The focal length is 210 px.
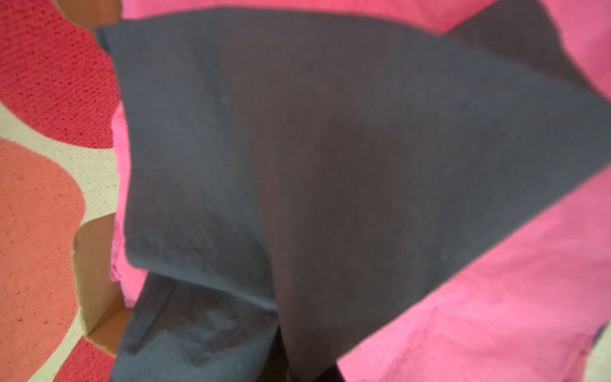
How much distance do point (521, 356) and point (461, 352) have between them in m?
0.018

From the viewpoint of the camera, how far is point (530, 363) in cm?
7.5

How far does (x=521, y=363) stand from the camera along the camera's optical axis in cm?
7.6

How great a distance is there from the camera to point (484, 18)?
65mm

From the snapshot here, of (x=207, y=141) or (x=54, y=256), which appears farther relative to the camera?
(x=54, y=256)

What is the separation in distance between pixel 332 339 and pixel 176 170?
0.282 ft

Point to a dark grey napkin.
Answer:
[330,148]

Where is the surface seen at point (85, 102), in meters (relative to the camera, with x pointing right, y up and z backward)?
(-0.174, 0.064, -0.173)

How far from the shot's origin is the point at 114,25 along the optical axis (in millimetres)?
89

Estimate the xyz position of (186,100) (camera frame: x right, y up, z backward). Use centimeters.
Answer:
(-4.7, 3.3, -8.7)

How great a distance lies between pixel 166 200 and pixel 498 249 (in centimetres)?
12.7

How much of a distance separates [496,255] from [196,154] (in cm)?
11.7

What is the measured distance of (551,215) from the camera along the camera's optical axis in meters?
0.067

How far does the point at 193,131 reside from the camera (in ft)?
0.289

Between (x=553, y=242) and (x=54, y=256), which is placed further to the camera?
(x=54, y=256)

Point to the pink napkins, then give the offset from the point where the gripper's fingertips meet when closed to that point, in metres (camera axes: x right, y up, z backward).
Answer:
(495, 298), offset (0.070, 0.014, 0.018)

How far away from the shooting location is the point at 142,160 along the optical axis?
9.4cm

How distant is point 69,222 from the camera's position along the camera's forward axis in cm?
17.7

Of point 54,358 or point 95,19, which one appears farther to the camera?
point 54,358
